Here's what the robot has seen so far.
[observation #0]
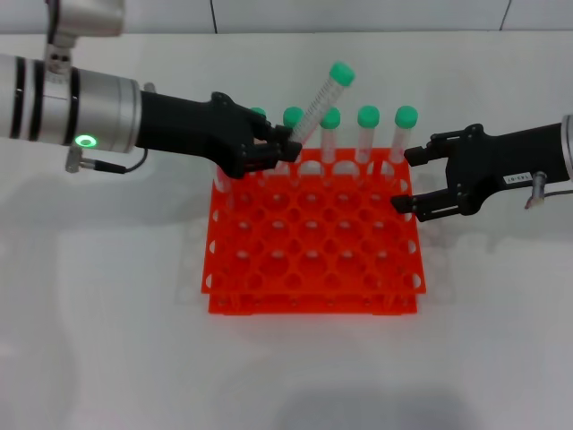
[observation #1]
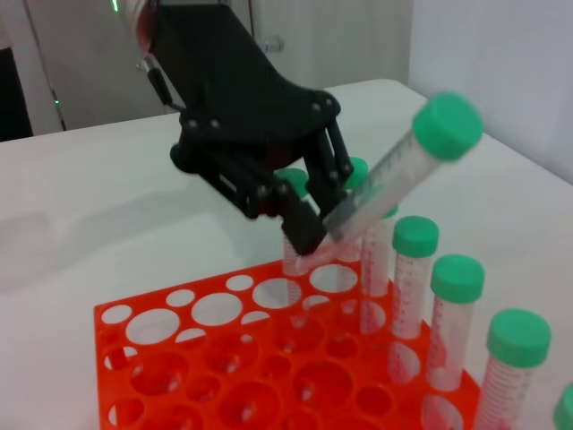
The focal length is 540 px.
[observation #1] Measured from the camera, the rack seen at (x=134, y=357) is 0.287 metres away.
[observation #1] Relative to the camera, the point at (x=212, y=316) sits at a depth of 0.386 metres.
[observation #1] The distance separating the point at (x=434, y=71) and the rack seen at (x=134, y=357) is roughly 0.567 metres.
